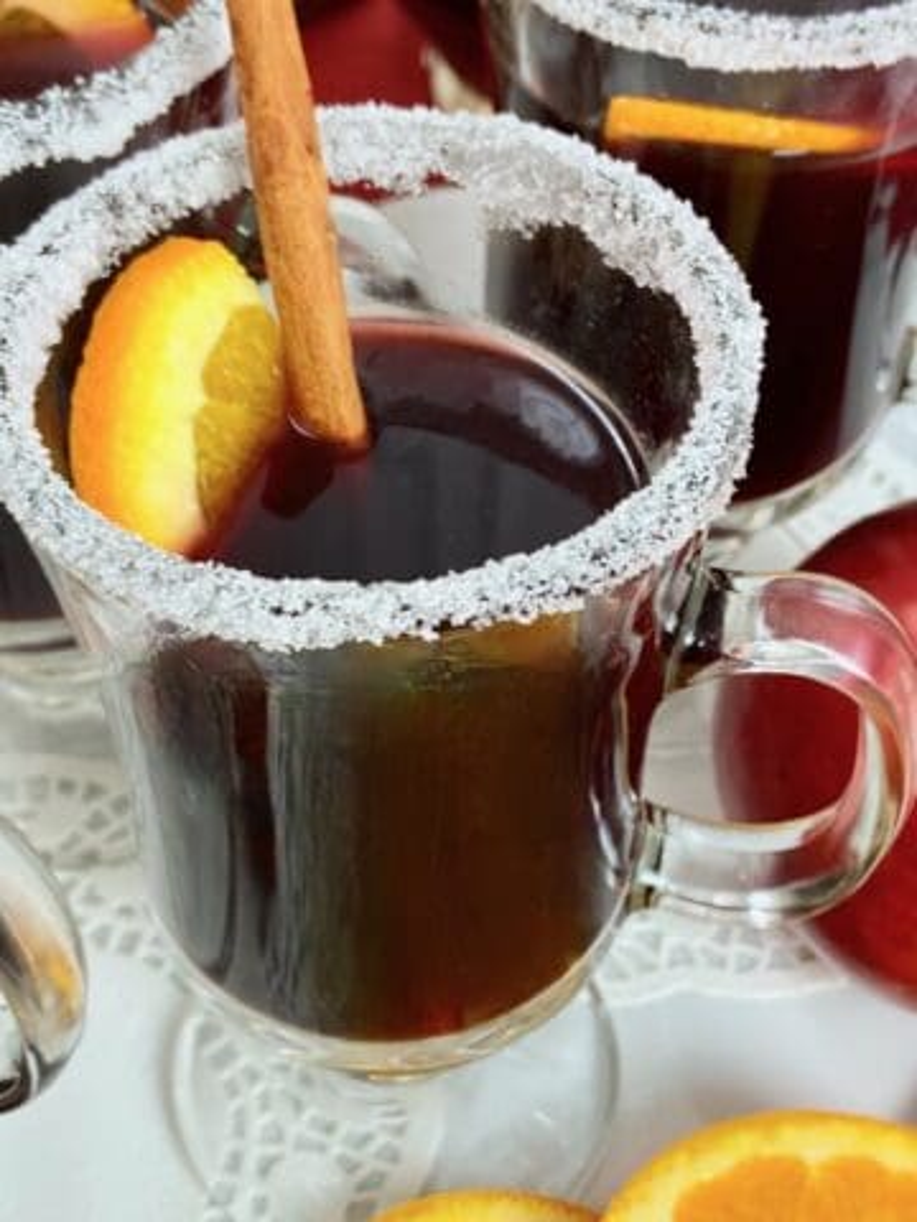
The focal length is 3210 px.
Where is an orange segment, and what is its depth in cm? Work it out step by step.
Pixel: (177, 393)
Edge pixels: (151, 540), (202, 243)
Size in the image = √((202 − 151)² + (540 − 243)²) = 301 px
Physical size ≈ 3.8 cm
Distance = focal length × physical size / size in the image = 3210 × 3.8 / 301 = 40.5 cm
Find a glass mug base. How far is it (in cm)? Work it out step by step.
Pixel: (424, 1116)
Edge pixels: (174, 1121), (612, 1111)
Size in the image = √((612 − 174)² + (1121 − 1111)²) = 438 px
Physical size ≈ 6.2 cm
Distance = focal length × physical size / size in the image = 3210 × 6.2 / 438 = 45.4 cm
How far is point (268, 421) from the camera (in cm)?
41.3
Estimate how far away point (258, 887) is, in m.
0.40
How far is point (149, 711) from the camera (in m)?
0.39
